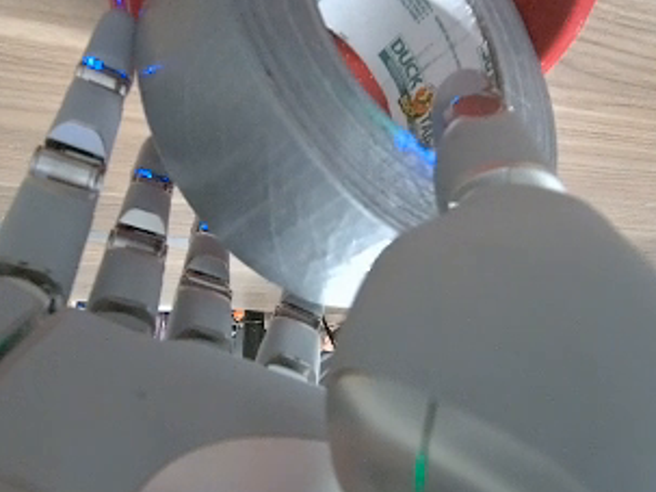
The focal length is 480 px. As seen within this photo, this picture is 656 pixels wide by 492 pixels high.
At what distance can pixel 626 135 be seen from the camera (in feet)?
1.118

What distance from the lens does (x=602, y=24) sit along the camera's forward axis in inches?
9.81

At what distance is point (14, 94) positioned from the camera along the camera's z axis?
27.1 centimetres

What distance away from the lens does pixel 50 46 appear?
0.787 feet

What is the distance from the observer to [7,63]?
24.9 centimetres

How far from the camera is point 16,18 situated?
0.223m

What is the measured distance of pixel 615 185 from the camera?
407 millimetres

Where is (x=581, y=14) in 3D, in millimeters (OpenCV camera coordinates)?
(84, -72, 165)

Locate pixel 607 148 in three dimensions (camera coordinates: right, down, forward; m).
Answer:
(0.197, -0.064, 0.355)

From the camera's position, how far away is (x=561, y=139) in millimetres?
342

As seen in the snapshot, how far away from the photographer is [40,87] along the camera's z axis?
26.8 cm
